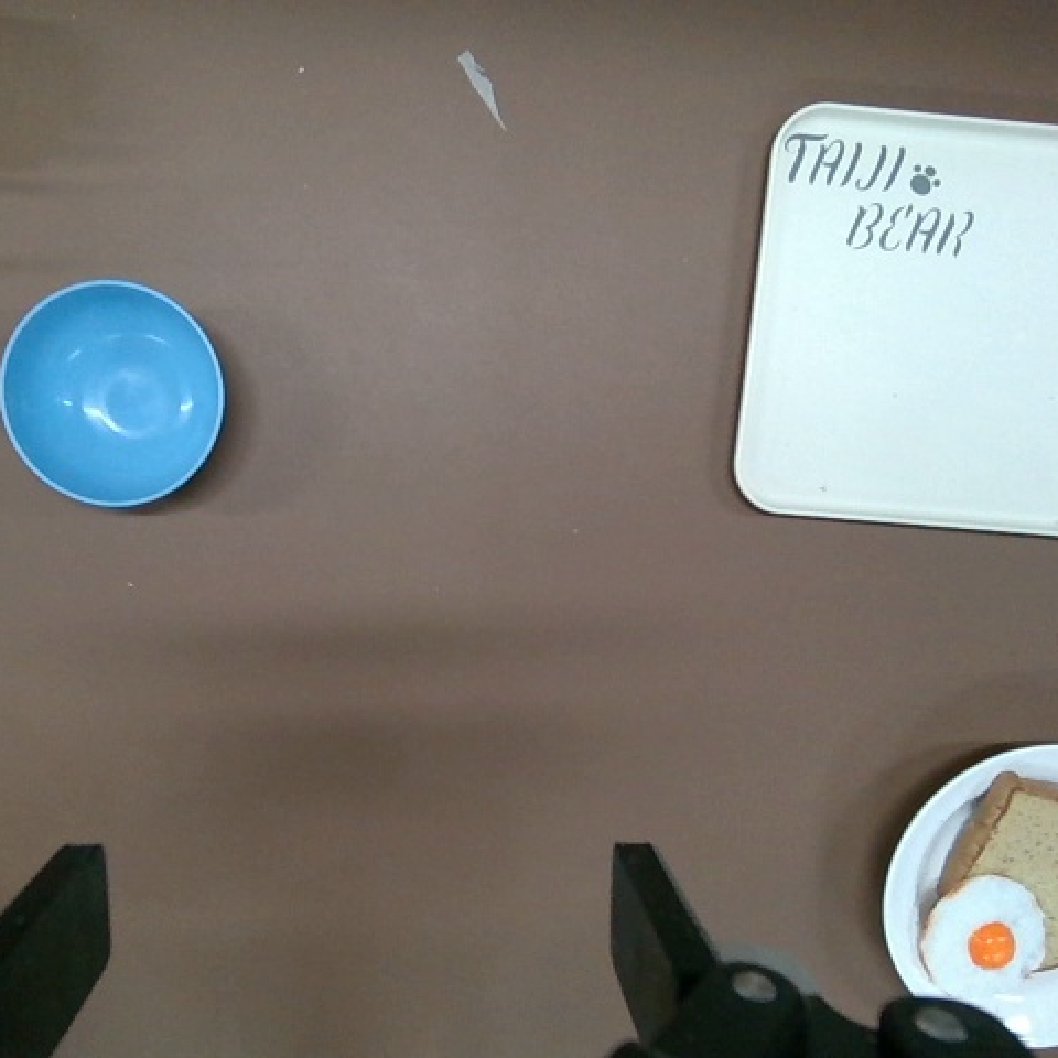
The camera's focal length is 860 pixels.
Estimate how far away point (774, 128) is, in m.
0.549
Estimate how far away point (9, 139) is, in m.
0.542
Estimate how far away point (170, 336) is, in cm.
54.3
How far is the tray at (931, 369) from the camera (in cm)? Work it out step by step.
Physical size: about 26.4 cm
Edges: (922, 523), (955, 117)
Apparent size = sqrt((955 - 922)^2 + (523 - 117)^2) = 407 px
Distance from the camera = focal length * physical size / apparent size = 860 * 26.4 / 407 = 55.8 cm
